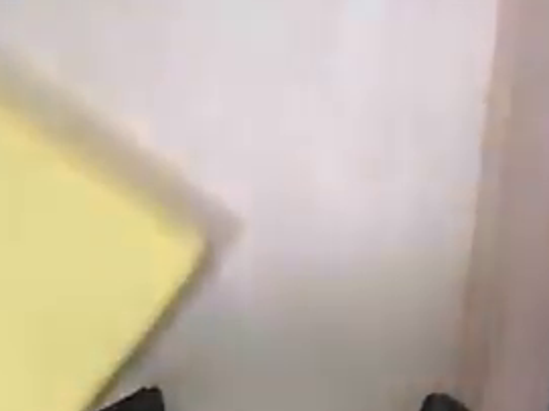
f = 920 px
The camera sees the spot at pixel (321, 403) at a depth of 0.135 metres.
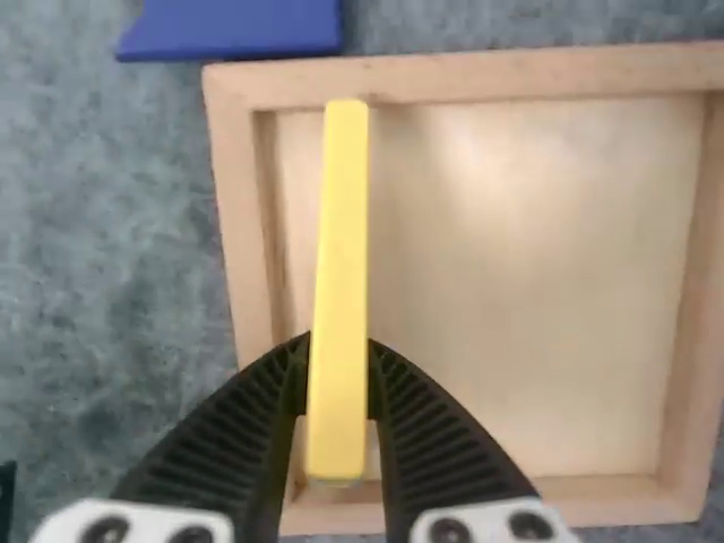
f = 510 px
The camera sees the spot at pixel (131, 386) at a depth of 0.181 metres.
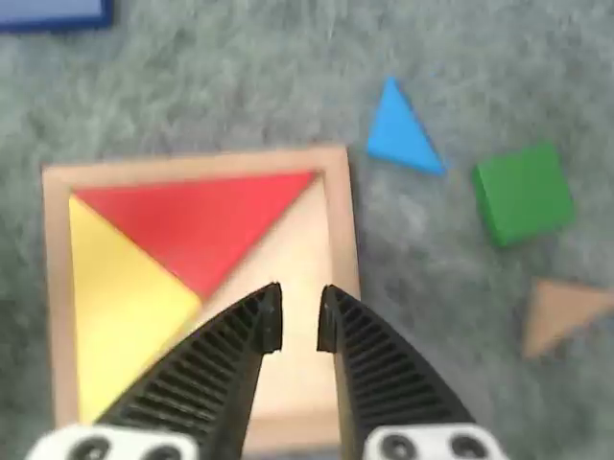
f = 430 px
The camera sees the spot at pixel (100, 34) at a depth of 0.192 metres.
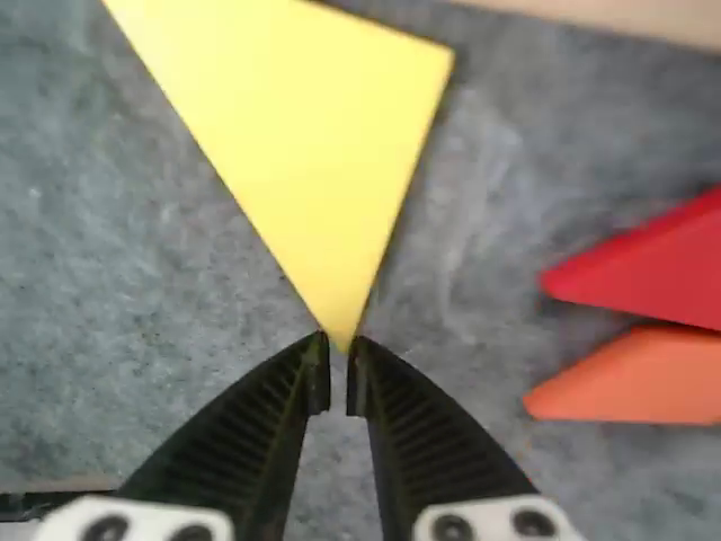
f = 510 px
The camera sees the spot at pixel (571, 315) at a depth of 0.134 metres.
